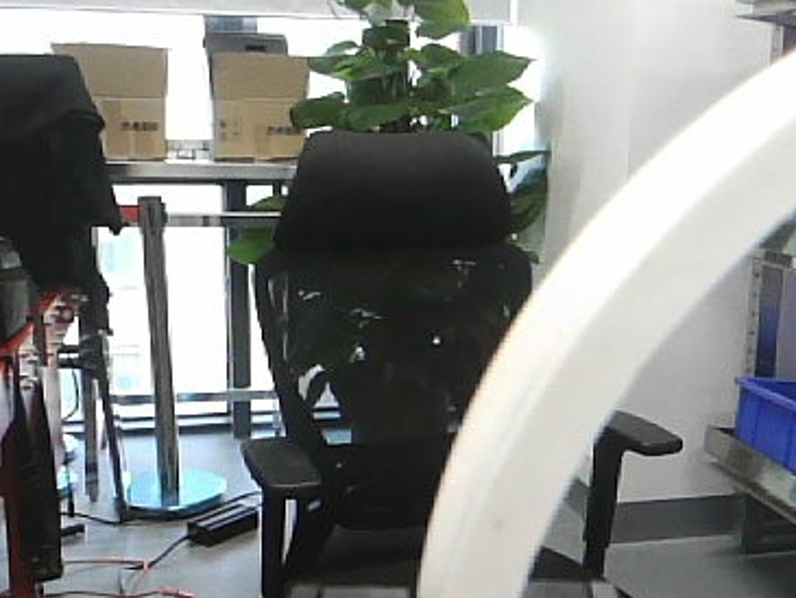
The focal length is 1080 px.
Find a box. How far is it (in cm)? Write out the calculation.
Location: (256, 86)
Edges: (259, 53), (259, 158)
Span in pixels = 158 - 53 = 105 px
Actual span ≈ 26.4 cm
Distance from the camera = focal length · actual span / span in pixels = 1080 · 26.4 / 105 = 271.5 cm
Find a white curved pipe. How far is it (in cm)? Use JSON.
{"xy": [770, 145], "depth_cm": 7.7}
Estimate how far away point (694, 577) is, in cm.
256.2
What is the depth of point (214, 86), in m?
2.769
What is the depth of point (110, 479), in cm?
307.2
